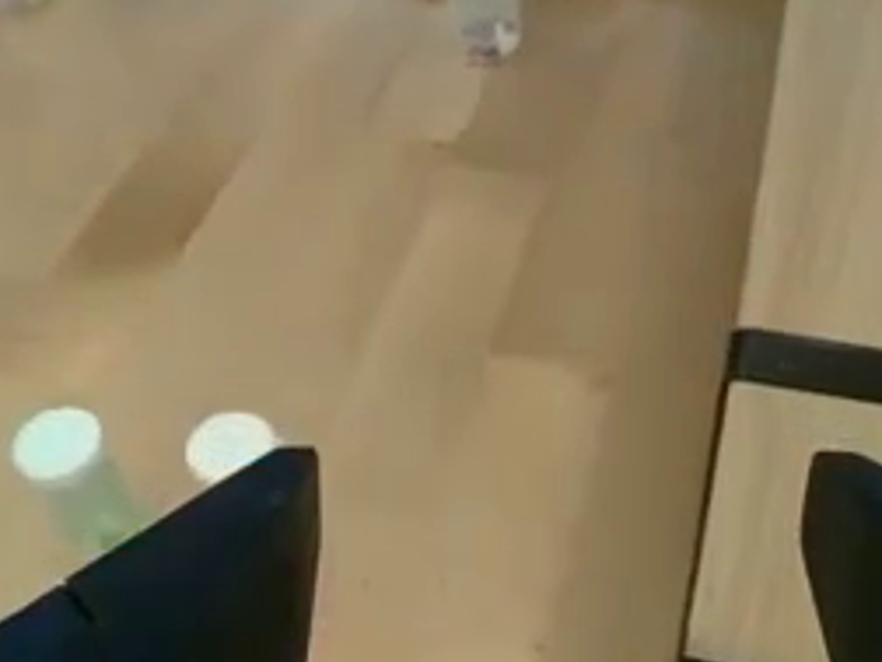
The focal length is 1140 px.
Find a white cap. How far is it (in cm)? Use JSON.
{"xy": [225, 432], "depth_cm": 33.8}
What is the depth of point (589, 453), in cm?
40.3
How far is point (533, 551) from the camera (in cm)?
37.8
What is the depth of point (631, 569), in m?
0.372
